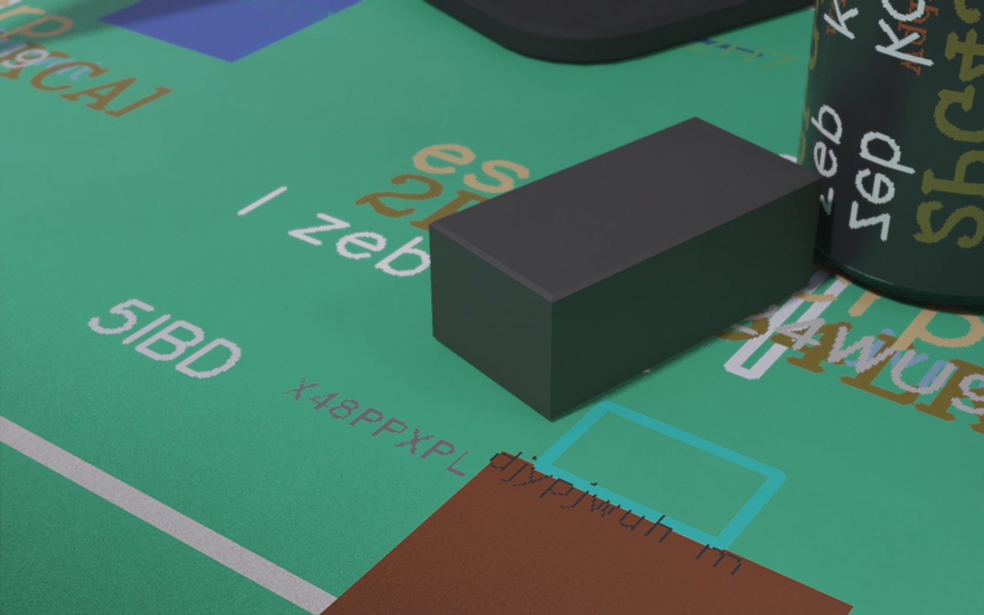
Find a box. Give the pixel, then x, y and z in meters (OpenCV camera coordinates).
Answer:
(621, 261), at (0.022, -0.008, 0.247)

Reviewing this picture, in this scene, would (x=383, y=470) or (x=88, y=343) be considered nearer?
(x=383, y=470)

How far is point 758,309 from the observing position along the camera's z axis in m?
0.278

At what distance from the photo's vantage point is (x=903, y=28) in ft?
0.828

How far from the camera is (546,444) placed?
9.71 inches

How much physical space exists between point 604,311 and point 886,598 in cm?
6.6

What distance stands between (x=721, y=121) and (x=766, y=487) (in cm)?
13.4

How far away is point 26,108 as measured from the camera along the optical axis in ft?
1.174

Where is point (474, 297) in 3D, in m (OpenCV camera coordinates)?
(-0.003, -0.002, 0.256)

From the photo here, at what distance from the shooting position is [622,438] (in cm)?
24.8

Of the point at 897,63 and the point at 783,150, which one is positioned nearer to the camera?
the point at 897,63

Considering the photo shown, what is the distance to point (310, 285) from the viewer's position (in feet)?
0.949

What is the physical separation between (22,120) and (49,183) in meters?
0.035

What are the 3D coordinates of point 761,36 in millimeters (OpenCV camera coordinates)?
(72, -73, 392)

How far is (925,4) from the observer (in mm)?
248

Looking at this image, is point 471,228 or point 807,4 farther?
point 807,4

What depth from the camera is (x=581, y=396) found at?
25.4cm

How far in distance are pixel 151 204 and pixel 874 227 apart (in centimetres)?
15.2
